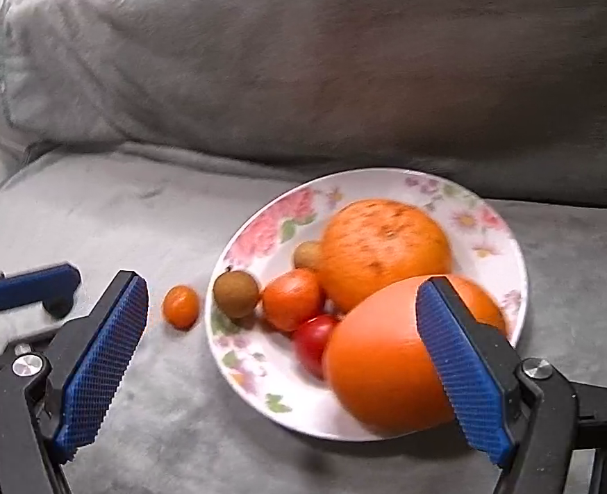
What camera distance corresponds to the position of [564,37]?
0.183m

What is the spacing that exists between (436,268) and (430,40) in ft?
0.416

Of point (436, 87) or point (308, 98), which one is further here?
point (308, 98)

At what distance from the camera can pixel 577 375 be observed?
190mm

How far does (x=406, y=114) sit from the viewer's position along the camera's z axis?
0.258m

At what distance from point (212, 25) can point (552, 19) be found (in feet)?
0.714

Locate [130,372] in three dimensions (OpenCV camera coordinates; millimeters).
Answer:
(-109, 86, 254)

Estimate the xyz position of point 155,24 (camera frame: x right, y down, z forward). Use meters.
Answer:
(-0.110, -0.162, 0.271)

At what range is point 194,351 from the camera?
25.8 centimetres

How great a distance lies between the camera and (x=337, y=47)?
23.6cm

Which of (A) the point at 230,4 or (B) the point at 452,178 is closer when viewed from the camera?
(A) the point at 230,4

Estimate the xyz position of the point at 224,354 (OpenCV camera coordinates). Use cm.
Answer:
(-4.1, 5.8, 22.0)

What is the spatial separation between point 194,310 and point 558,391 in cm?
23.1

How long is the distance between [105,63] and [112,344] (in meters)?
0.336

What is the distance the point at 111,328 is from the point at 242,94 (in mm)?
243

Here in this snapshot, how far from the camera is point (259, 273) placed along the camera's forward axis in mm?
267

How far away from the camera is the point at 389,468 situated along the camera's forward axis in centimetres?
18.8

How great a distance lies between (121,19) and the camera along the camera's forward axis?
28.0 centimetres

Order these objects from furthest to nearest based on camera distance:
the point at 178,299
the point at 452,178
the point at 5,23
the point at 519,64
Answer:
the point at 5,23
the point at 452,178
the point at 178,299
the point at 519,64

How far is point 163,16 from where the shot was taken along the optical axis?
0.264 metres

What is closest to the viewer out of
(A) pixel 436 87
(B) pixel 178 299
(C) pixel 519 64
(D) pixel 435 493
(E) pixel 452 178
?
(D) pixel 435 493

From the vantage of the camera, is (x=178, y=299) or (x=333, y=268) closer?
(x=333, y=268)

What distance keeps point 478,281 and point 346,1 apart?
0.580ft
